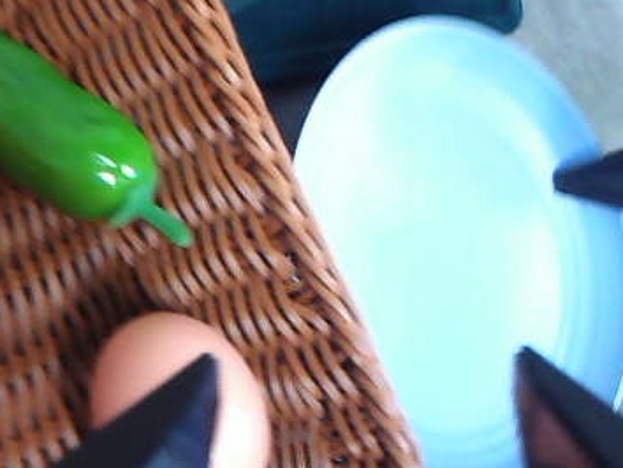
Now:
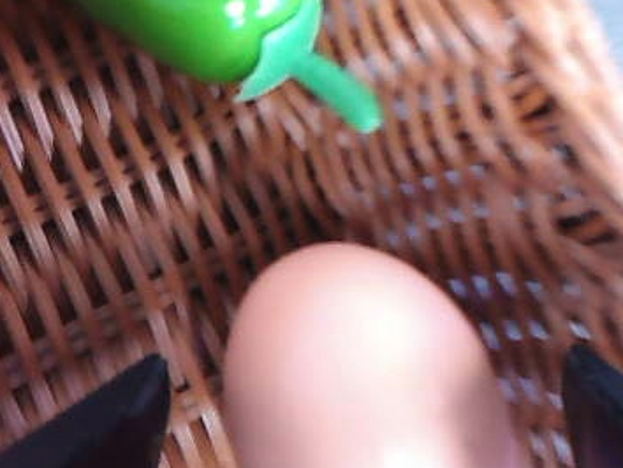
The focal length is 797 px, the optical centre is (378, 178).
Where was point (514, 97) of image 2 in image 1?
[264, 226]
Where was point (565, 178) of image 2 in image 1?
[293, 270]
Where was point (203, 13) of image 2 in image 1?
[89, 179]
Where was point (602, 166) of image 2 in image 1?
[312, 260]
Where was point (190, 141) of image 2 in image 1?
[58, 259]
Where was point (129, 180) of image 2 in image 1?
[18, 283]
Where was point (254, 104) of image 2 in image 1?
[99, 236]
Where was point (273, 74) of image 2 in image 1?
[128, 215]
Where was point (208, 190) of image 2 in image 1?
[68, 290]
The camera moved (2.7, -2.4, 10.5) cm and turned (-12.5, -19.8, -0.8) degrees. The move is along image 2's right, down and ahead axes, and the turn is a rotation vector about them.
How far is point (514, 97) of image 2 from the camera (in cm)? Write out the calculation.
In image 1: (264, 226)
Lens distortion: small
Corrected for the turn = (264, 226) rotated by (12.5, 19.8, 0.8) degrees = (544, 49)
Disparity in y = 49 - 97 = -48 px
Pixels from centre = 49 - 178 = -129 px
Depth = (focal length · move down - pixels from centre · move ahead) / disparity = (797 · (-2.4) - (-129) · 10.5) / (-48) = (-1912.8 - (-1354.5)) / (-48) = -558.3 / (-48) = 11.6 cm
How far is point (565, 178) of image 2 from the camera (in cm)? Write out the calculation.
In image 1: (293, 270)
Lens distortion: small
Corrected for the turn = (293, 270) rotated by (12.5, 19.8, 0.8) degrees = (573, 95)
Disparity in y = 95 - 178 = -83 px
Pixels from centre = 95 - 178 = -83 px
Depth = (focal length · move down - pixels from centre · move ahead) / disparity = (797 · (-2.4) - (-83) · 10.5) / (-83) = (-1912.8 - (-871.5)) / (-83) = -1041.3 / (-83) = 12.5 cm
